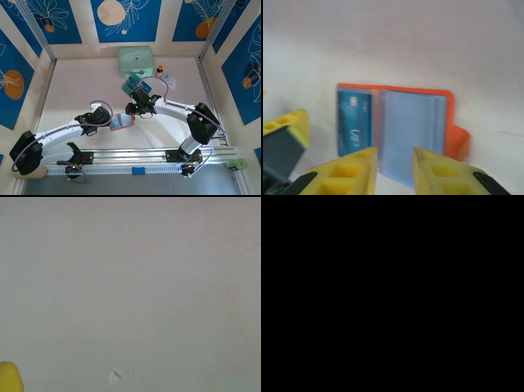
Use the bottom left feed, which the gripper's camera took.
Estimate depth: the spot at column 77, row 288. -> The spot at column 77, row 288 sits about 148 mm away.
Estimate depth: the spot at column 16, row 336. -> The spot at column 16, row 336 sits about 152 mm away.
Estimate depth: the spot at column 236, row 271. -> The spot at column 236, row 271 sits about 138 mm away.
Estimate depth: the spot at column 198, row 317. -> The spot at column 198, row 317 sits about 140 mm away.
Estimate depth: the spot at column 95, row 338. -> The spot at column 95, row 338 sits about 146 mm away.
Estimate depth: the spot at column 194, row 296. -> The spot at column 194, row 296 sits about 140 mm away.
